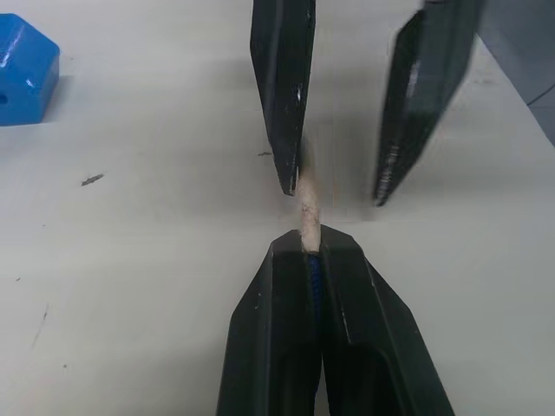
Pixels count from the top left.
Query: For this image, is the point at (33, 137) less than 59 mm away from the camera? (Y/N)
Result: N
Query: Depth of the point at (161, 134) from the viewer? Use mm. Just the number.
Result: 136
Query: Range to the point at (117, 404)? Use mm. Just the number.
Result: 85
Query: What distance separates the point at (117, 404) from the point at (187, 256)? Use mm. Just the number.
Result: 42
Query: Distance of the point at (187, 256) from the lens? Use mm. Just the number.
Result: 106
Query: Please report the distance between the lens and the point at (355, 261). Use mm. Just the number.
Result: 71
